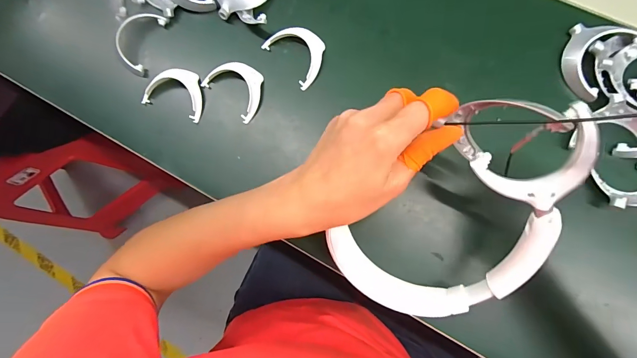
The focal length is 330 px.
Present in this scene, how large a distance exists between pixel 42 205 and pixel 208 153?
84.8 cm

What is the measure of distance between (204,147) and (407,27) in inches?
9.96

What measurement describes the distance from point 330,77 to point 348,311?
0.998 feet

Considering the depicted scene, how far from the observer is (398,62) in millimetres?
350

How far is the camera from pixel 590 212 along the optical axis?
1.014 ft

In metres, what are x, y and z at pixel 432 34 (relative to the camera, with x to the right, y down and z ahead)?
(0.121, -0.153, 0.348)

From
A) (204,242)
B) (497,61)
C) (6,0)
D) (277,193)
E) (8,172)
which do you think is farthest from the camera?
(8,172)

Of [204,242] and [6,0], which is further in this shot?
[6,0]

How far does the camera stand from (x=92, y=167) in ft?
3.67

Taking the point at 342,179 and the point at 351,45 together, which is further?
the point at 351,45

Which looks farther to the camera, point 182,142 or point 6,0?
point 6,0

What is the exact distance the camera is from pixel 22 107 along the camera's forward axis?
0.59 metres

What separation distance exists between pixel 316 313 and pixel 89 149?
73.2 centimetres

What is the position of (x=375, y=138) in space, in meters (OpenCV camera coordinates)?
(0.035, -0.024, 0.200)

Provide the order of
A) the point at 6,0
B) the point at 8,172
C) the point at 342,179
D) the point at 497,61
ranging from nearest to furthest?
1. the point at 342,179
2. the point at 497,61
3. the point at 6,0
4. the point at 8,172

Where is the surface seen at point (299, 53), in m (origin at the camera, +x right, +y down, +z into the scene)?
(-0.021, -0.136, 0.356)

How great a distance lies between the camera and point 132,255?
0.950ft

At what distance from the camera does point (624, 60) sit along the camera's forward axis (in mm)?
313

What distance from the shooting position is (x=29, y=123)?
24.43 inches

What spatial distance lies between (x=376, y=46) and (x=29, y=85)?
0.46 meters

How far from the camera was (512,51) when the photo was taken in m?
0.33

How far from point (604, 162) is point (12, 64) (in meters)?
0.71

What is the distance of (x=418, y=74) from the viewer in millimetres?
344
